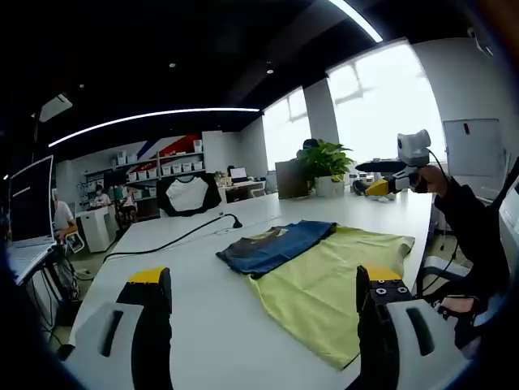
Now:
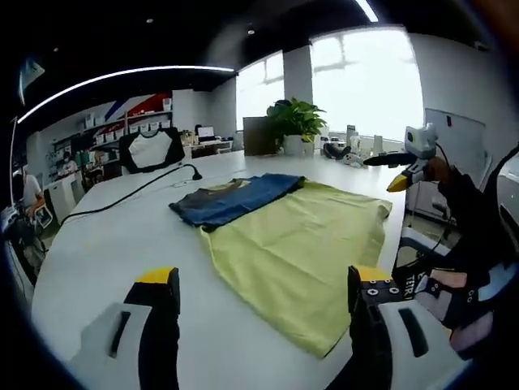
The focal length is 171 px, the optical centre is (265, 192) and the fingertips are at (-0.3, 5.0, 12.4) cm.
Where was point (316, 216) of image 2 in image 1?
[346, 261]
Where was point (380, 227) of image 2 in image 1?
[400, 265]
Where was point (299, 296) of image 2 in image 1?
[329, 326]
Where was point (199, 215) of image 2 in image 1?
[245, 264]
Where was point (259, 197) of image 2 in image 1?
[296, 245]
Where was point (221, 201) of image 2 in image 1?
[263, 251]
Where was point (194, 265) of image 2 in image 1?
[246, 306]
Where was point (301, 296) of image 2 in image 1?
[331, 326]
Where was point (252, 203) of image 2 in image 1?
[291, 252]
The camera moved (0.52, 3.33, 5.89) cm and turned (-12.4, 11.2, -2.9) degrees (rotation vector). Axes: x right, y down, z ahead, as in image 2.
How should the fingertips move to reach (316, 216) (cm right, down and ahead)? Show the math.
In image 1: (346, 261)
Lens distortion: too large to triangulate
Depth by eye ~ 29.8 cm
Right of the camera ~ 9.3 cm
Down from the camera ~ 4.3 cm
From the fingertips = (right, down, depth) - fingertips = (9.3, 4.3, 29.8) - (-0.3, 5.0, 12.4) = (9.6, -0.7, 17.4) cm
Between the fingers? no
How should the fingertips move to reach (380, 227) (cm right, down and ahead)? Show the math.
In image 1: (400, 265)
Lens distortion: too large to triangulate
Depth by eye ~ 24.2 cm
Right of the camera ~ 20.0 cm
Down from the camera ~ 6.0 cm
From the fingertips = (right, down, depth) - fingertips = (20.0, 6.0, 24.2) - (-0.3, 5.0, 12.4) = (20.3, 1.0, 11.8) cm
Between the fingers? no
